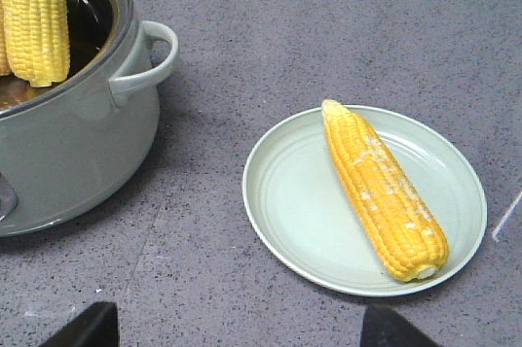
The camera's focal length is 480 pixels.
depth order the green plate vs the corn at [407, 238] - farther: green plate
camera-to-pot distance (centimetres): 32.0
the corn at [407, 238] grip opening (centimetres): 4.5
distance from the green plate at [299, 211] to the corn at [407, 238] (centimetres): 9.6
